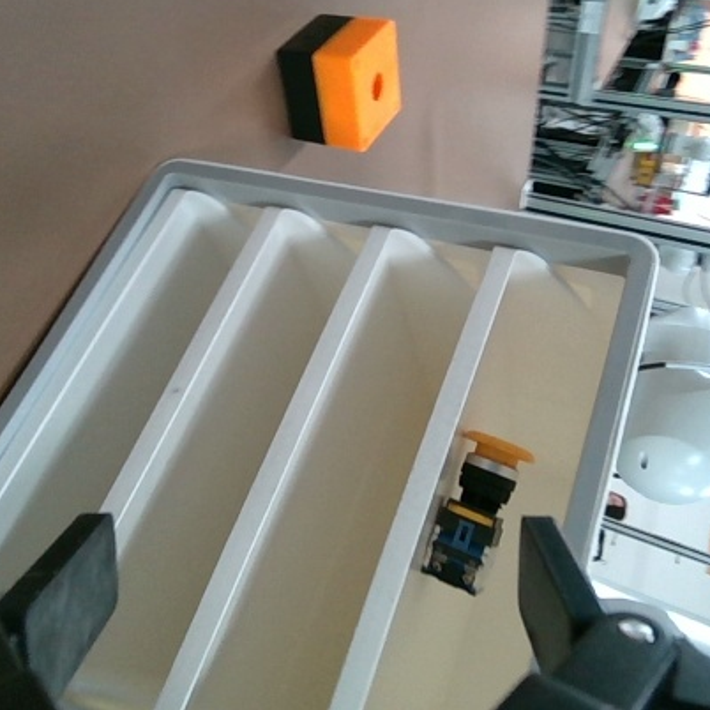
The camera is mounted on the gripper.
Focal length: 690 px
Suppose the left side of the image were blacked out. Would the yellow-capped button at column 475, row 504 be hidden?
a. yes
b. no
b
Scanning this image left to right, as in English, would you reach the yellow-capped button at column 475, row 504 before or after the centre?
a. before
b. after
b
